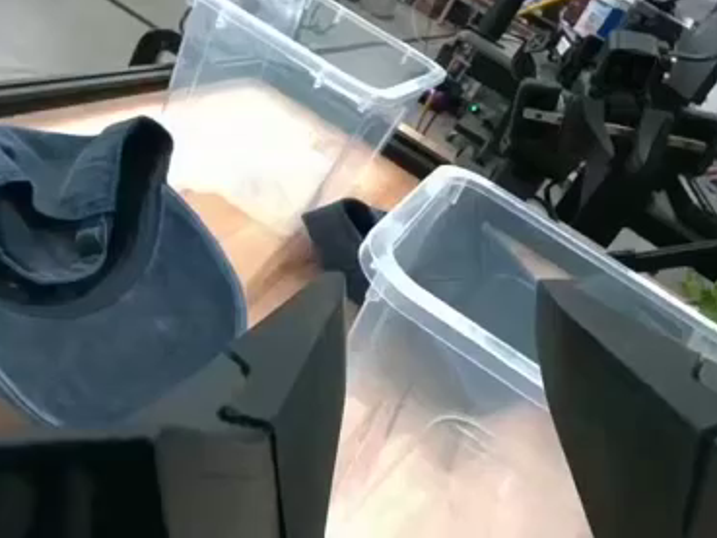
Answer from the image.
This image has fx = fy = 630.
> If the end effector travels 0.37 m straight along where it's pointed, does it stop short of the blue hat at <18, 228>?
No
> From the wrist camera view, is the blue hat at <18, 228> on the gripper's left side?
Yes
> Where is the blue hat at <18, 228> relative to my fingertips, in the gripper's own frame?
Left: 0.238 m; down: 0.093 m; forward: 0.253 m
